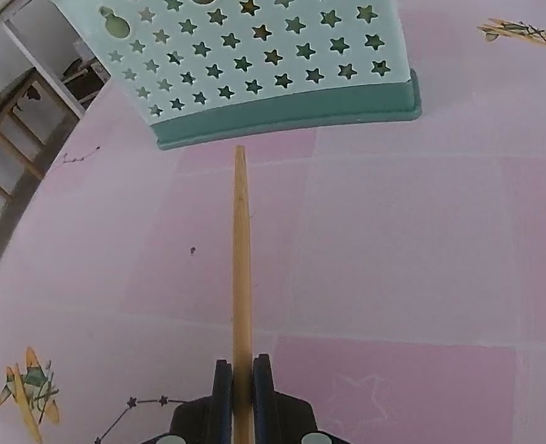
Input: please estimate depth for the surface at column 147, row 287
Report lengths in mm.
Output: Approximately 186 mm
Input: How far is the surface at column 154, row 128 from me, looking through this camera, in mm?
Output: Approximately 246 mm
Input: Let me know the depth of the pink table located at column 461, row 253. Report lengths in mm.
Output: Approximately 139 mm
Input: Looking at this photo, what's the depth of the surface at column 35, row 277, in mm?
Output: Approximately 233 mm
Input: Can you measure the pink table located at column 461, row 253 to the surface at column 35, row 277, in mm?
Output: Approximately 263 mm
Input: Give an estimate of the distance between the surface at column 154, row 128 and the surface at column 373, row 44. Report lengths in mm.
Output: Approximately 152 mm
